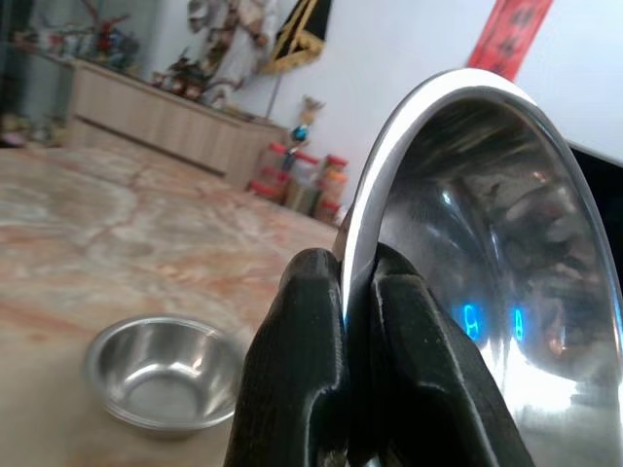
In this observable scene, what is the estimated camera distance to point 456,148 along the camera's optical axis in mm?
143

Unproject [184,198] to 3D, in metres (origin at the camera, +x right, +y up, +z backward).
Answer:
(-0.263, 0.073, -0.799)

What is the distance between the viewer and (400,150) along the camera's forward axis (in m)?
0.09

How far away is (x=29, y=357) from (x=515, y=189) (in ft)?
1.11

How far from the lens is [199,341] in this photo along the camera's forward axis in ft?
1.12

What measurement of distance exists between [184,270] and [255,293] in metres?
0.10

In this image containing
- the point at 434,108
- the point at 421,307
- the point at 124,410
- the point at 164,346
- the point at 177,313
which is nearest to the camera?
the point at 421,307

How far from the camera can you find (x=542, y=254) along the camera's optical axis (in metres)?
0.18

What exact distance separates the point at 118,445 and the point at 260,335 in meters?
0.25

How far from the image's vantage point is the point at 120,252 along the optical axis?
48.9cm

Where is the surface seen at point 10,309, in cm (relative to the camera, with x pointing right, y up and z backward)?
(-25.1, -6.2, -32.3)

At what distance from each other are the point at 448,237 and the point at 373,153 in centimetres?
9.1

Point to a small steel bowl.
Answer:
(164,370)

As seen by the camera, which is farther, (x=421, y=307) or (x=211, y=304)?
(x=211, y=304)

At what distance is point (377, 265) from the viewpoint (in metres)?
0.08

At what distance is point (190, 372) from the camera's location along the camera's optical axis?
0.33 metres

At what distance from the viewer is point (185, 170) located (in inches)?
38.79

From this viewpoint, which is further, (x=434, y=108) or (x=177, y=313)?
(x=177, y=313)
